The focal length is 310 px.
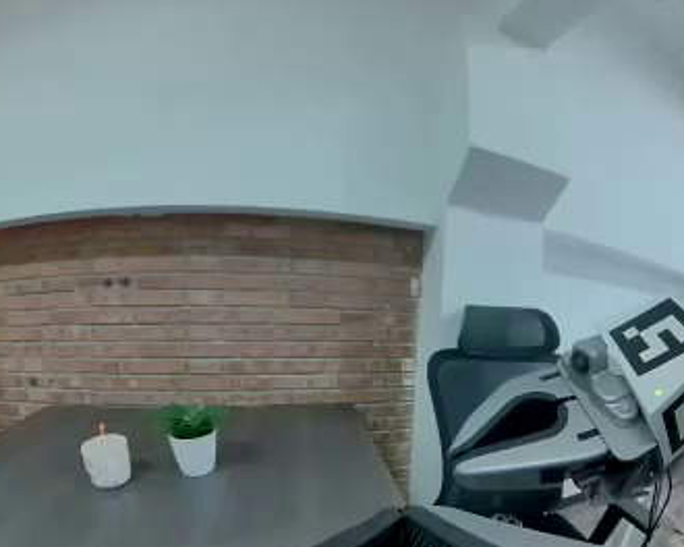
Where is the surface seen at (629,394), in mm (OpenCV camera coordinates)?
(174, 67, 131)

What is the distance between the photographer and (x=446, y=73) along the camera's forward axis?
1014mm

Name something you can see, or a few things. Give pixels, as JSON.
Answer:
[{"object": "star stick", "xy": [98, 432]}]

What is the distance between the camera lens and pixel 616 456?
0.114 metres

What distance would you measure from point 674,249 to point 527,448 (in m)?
1.992

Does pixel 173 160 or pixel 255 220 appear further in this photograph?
pixel 255 220

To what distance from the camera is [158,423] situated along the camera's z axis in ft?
2.868

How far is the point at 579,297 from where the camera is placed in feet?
3.716

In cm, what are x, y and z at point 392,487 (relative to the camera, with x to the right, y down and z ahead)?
(9.2, 44.5, 54.6)

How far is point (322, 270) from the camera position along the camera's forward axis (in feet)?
3.694

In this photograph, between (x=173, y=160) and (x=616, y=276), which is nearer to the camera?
(x=173, y=160)

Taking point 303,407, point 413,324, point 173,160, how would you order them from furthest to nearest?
point 413,324 → point 303,407 → point 173,160

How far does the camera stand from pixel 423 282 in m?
1.132

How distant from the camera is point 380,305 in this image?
3.745 ft

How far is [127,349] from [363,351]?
0.851 meters

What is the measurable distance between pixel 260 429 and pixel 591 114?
1875 mm

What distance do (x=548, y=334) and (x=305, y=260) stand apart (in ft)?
2.801

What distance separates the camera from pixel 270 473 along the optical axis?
61.4 cm
